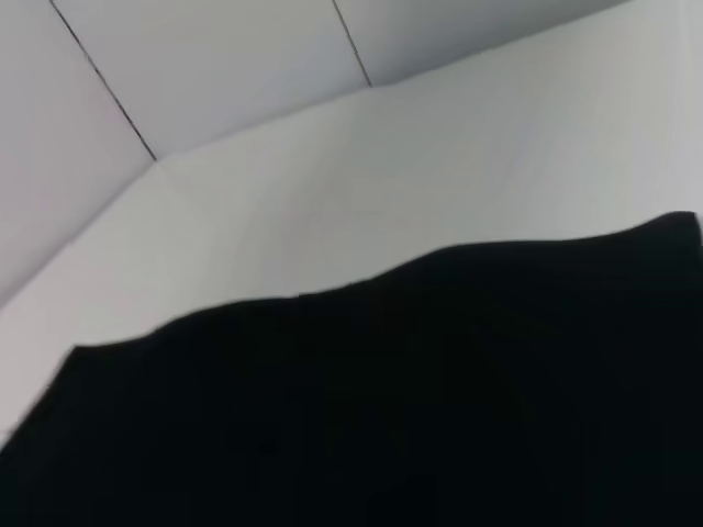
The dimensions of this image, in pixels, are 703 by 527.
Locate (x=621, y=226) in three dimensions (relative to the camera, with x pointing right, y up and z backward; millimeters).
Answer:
(167, 25, -426)

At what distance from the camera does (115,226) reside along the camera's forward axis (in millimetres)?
938

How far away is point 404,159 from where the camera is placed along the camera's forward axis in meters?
0.68

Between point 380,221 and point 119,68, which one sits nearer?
point 380,221

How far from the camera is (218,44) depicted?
3.094ft

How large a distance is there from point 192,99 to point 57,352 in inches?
19.08

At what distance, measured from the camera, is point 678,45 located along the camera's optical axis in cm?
61.4

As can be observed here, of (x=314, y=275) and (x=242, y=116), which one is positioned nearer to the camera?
(x=314, y=275)

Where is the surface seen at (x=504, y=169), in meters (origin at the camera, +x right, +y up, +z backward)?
(0.124, 0.081, -0.563)

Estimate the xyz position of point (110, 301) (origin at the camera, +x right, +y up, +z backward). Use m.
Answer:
(-0.264, -0.038, -0.713)

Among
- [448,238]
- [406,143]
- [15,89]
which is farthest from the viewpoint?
[15,89]

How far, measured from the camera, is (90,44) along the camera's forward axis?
986mm

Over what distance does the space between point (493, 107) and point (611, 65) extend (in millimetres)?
115

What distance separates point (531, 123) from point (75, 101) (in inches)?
26.69

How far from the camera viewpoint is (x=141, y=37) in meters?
0.96

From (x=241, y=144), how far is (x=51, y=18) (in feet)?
1.02

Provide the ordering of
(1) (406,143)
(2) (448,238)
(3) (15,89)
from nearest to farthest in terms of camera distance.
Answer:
(2) (448,238) < (1) (406,143) < (3) (15,89)

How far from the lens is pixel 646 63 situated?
61.2 centimetres

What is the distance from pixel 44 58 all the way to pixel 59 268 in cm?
29.8

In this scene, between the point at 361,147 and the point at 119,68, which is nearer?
the point at 361,147

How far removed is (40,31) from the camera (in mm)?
934

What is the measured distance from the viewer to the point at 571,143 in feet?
1.80

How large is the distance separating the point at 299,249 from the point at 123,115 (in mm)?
570
